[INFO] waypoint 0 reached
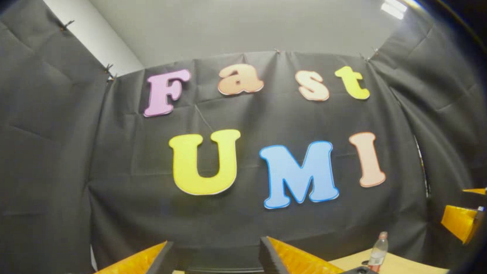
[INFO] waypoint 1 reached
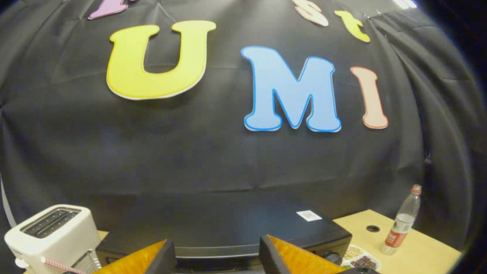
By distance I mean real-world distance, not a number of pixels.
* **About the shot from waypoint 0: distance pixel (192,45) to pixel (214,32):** 17.6 inches
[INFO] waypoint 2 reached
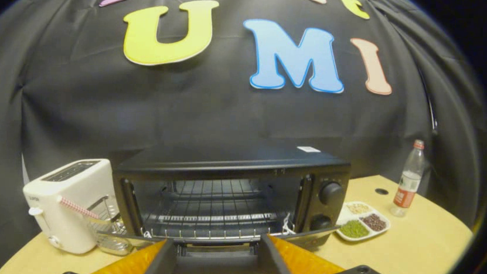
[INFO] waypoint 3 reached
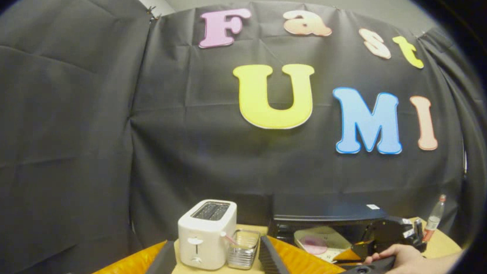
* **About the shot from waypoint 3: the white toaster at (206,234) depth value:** 15.5 inches
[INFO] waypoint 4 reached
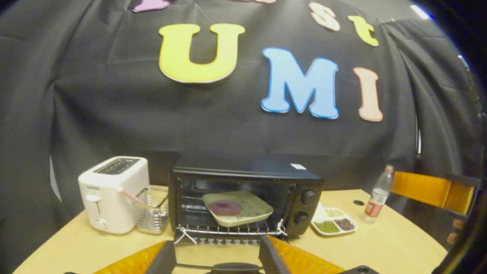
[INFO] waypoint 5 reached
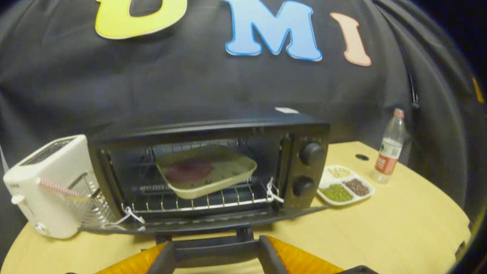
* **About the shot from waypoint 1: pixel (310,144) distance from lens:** 23.3 inches
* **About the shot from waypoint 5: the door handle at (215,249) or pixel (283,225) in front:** the door handle at (215,249)
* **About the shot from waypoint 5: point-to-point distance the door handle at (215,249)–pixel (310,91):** 26.6 inches
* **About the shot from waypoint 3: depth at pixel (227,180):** 30.0 inches
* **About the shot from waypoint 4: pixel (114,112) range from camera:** 24.3 inches
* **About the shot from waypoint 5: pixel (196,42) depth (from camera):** 20.4 inches
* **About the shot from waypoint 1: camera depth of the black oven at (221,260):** 6.6 inches
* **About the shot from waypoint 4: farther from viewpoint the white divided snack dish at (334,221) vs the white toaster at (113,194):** the white divided snack dish
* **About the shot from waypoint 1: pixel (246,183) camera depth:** 21.1 inches
